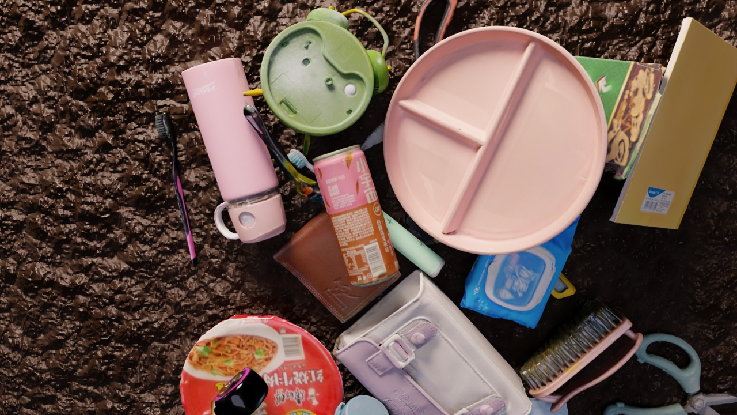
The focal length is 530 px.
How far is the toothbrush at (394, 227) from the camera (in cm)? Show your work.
Opposite edges: (290, 149), (440, 271)
Real span across the line of sight ~ 22.6 cm
Apparent span = sqrt((440 - 290)**2 + (271 - 149)**2) = 193 px
Depth = focal length * real span / apparent span = 530 * 22.6 / 193 = 62.1 cm
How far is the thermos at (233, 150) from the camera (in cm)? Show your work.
Opposite edges: (215, 61), (256, 243)
Real span across the line of sight ~ 20.9 cm
Apparent span = sqrt((256 - 215)**2 + (243 - 61)**2) = 187 px
Depth = focal length * real span / apparent span = 530 * 20.9 / 187 = 59.2 cm
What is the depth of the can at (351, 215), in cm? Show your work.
Opposite edges: (334, 151), (376, 284)
Real span across the line of sight ~ 15.2 cm
Apparent span = sqrt((376 - 334)**2 + (284 - 151)**2) = 139 px
Depth = focal length * real span / apparent span = 530 * 15.2 / 139 = 58.0 cm
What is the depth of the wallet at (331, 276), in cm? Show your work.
Opposite edges: (298, 230), (372, 300)
Real span across the line of sight ~ 12.2 cm
Apparent span = sqrt((372 - 298)**2 + (300 - 230)**2) = 102 px
Depth = focal length * real span / apparent span = 530 * 12.2 / 102 = 63.4 cm
